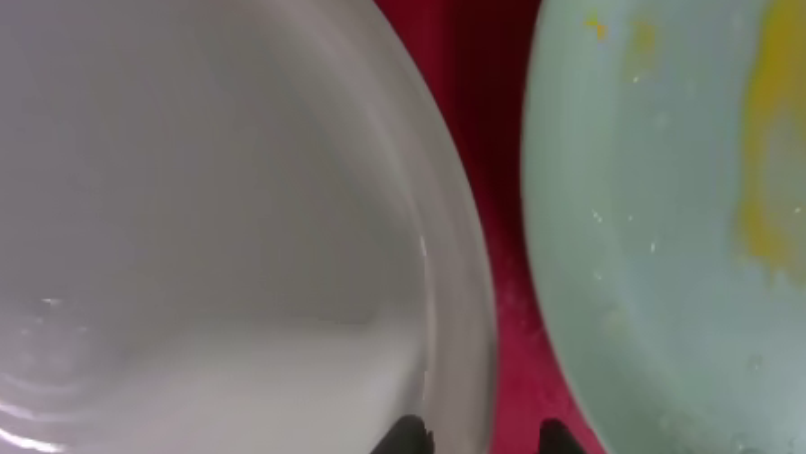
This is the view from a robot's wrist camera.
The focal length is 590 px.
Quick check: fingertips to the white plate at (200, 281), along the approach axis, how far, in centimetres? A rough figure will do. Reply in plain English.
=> The approach-axis offset between the TCP and the white plate at (200, 281) is 3 cm.
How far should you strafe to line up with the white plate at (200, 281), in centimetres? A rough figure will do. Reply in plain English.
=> The arm's lateral step to align the jaws with the white plate at (200, 281) is 6 cm to the left.
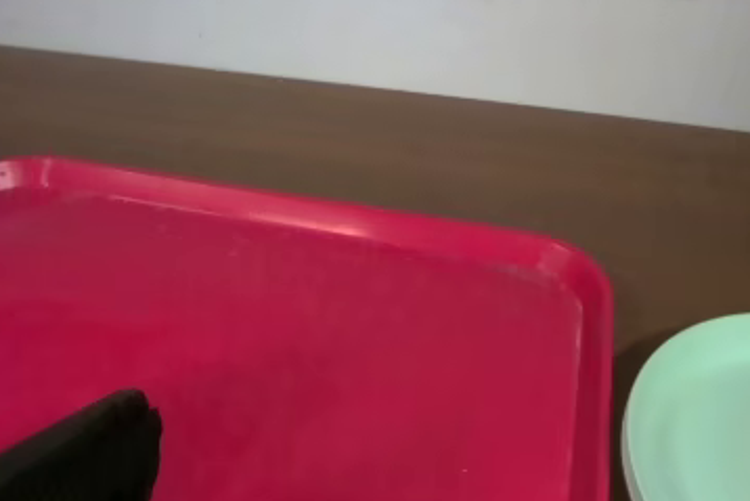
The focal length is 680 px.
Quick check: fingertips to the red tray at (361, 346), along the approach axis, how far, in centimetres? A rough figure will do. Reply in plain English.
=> The approach-axis offset between the TCP and the red tray at (361, 346) is 21 cm.
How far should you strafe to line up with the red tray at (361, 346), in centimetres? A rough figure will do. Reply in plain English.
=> The arm's lateral step to align the jaws with the red tray at (361, 346) is 6 cm to the left.
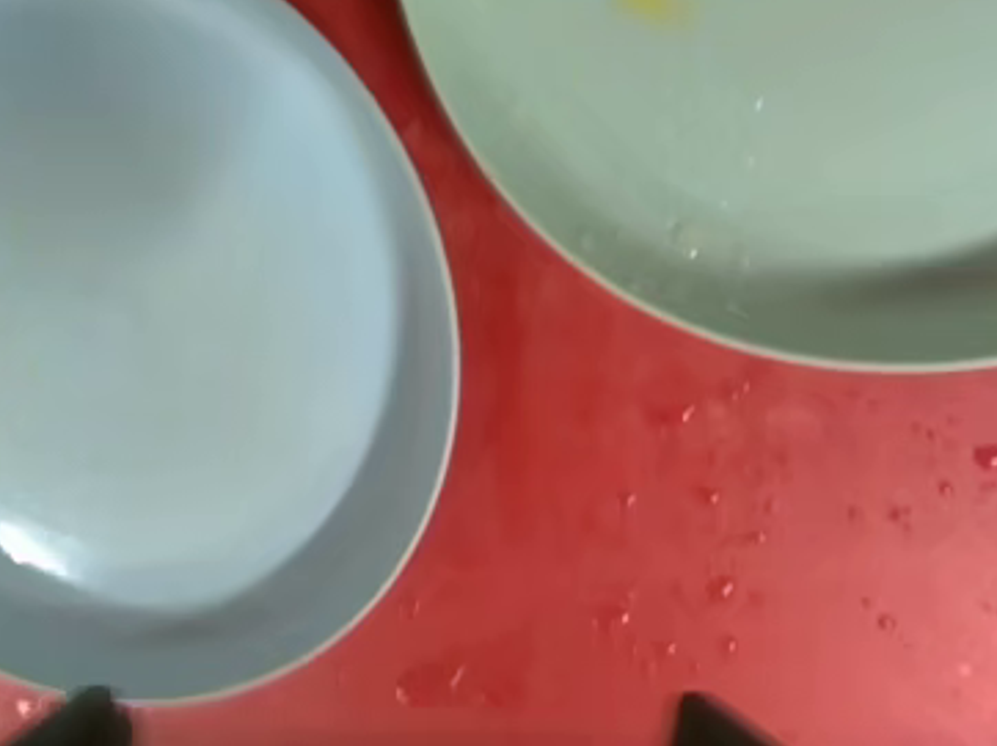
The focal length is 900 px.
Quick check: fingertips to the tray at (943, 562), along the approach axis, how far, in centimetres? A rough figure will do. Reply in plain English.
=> The approach-axis offset between the TCP and the tray at (943, 562) is 10 cm.
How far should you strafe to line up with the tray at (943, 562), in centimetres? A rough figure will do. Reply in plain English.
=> The arm's lateral step to align the jaws with the tray at (943, 562) is 13 cm to the right.
